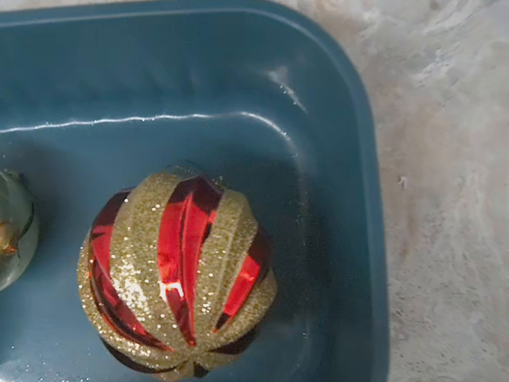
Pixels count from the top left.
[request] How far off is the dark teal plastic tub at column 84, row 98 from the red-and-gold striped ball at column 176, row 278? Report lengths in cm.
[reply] approximately 11.3 centimetres
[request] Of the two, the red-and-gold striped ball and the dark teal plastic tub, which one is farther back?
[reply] the dark teal plastic tub
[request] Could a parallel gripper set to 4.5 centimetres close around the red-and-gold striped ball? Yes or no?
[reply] no
